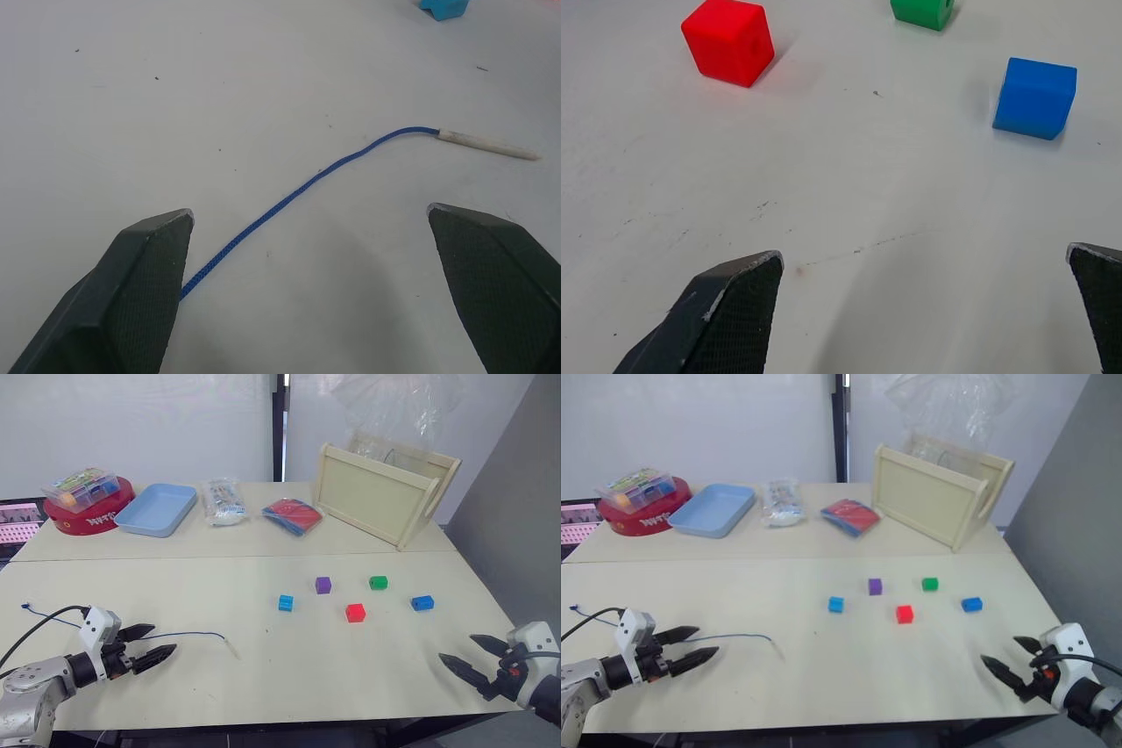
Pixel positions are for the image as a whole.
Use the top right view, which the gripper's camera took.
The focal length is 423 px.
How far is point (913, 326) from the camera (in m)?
0.143
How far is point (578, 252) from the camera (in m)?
0.162
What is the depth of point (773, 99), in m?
0.207
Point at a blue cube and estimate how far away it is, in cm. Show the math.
Location: (1035, 95)
Edge pixels: (1028, 135), (1043, 62)
Apparent size = √((1043 - 1028)² + (135 - 62)²) = 75 px
True size ≈ 3.0 cm
Depth = focal length × true size / apparent size = 423 × 3.0 / 75 = 16.9 cm
